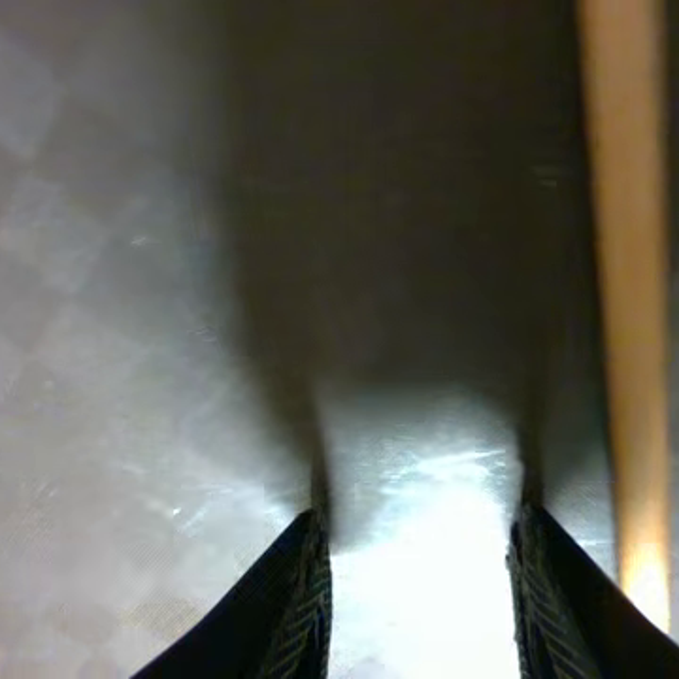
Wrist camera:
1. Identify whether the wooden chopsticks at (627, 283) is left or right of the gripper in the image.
right
